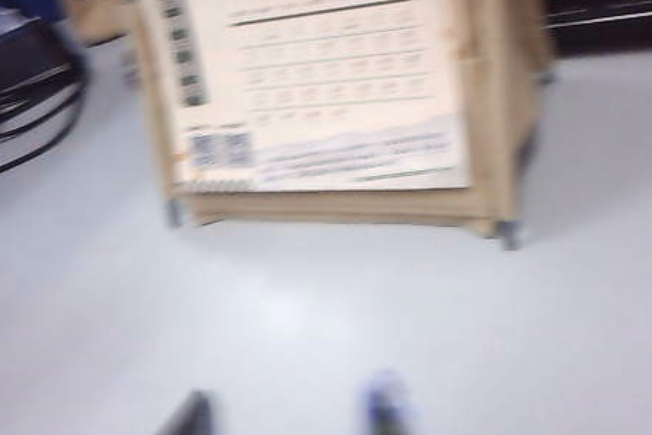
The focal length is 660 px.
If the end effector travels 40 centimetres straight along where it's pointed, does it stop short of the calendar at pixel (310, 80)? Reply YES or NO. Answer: NO
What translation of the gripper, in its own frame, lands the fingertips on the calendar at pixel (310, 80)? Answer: 1.4 centimetres left, 5.7 centimetres down, 21.7 centimetres forward
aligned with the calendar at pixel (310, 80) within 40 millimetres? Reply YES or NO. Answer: NO
